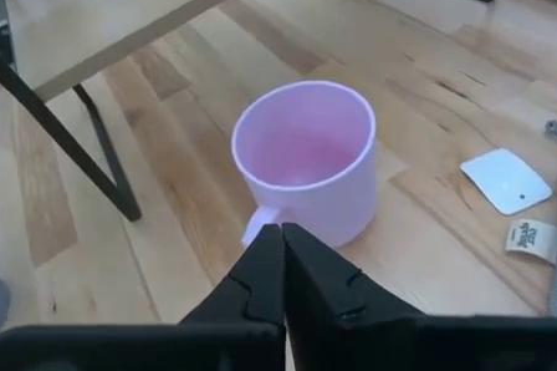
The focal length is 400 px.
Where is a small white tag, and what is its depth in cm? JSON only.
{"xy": [532, 235], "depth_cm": 24.7}
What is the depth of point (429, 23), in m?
0.401
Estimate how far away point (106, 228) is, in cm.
36.1
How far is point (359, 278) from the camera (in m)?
0.073
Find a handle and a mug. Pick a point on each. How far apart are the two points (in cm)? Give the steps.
Handle: at (267, 214), depth ≈ 22.9 cm
Mug: at (303, 133), depth ≈ 28.9 cm
Offset in the image plane ≈ 5.9 cm
Depth offset = 28.9 - 22.9 = 6.0 cm
Straight-line distance = √(offset in the image plane² + depth offset²) = √(5.9² + 6.0²) = 8.4 cm
